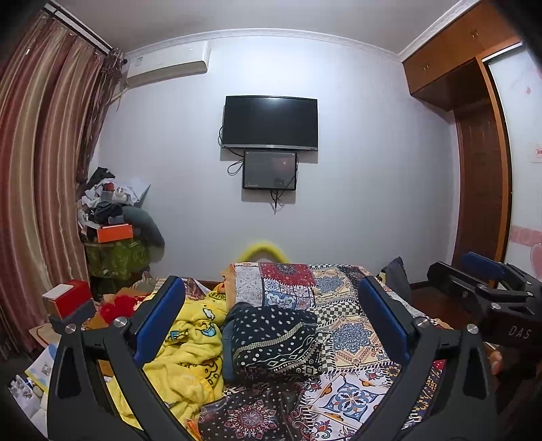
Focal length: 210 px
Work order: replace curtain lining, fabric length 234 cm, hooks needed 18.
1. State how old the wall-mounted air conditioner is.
Can't tell its age from the photo.
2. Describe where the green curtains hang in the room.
The curtains are striped reddish-brown and beige, not green; they hang on the left.
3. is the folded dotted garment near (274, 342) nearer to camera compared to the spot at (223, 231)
Yes
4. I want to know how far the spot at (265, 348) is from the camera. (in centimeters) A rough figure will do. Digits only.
39
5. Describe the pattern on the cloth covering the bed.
Patchwork with floral and mandala-like designs.
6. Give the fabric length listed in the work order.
The fabric length listed is 234 cm.
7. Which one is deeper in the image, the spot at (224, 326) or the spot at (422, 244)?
spot at (422, 244)
